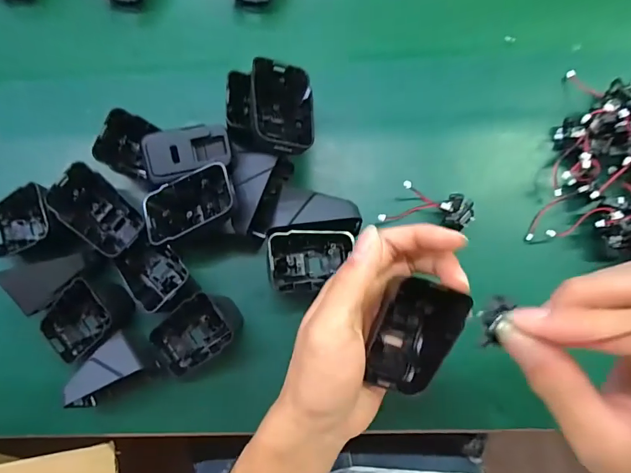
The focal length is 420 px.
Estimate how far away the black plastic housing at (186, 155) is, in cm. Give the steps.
Edge pixels: (144, 162), (228, 138)
Actual size ≈ 6.4 cm
Apparent size = √((228 − 144)² + (162 − 138)²) = 87 px
Distance from the camera = focal length × actual size / apparent size = 420 × 6.4 / 87 = 30.9 cm
